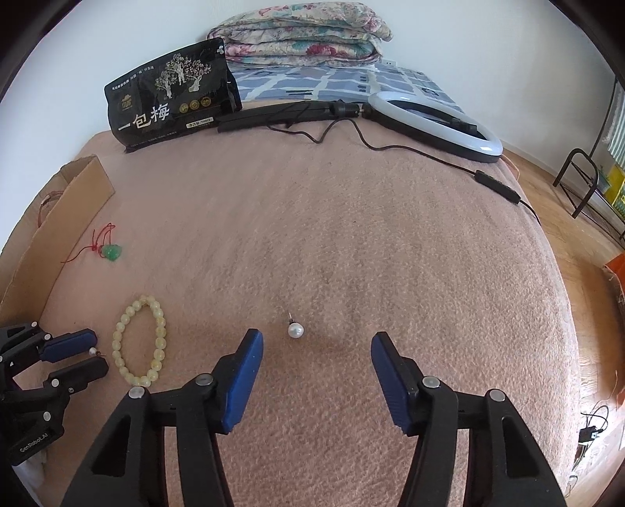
Q: Which is closer to the camera if you compare the surface at (509, 228) and the snack bag at pixel (171, 98)?
A: the surface at (509, 228)
Q: Tell me: the surface at (313, 381) or the surface at (195, 272), which is nearer the camera?
A: the surface at (313, 381)
Q: How far back from the lens is the surface at (431, 406)? Round it.
A: approx. 0.06 meters
Q: how far away is the surface at (333, 388) from the camera in this shot
Round it.
A: approx. 0.12 meters
Q: Between the snack bag at pixel (171, 98) and the surface at (211, 94), what's the distance? Round it.
A: approx. 0.07 meters
Q: i need the depth for the surface at (472, 282)
Round it.
A: approx. 0.15 meters
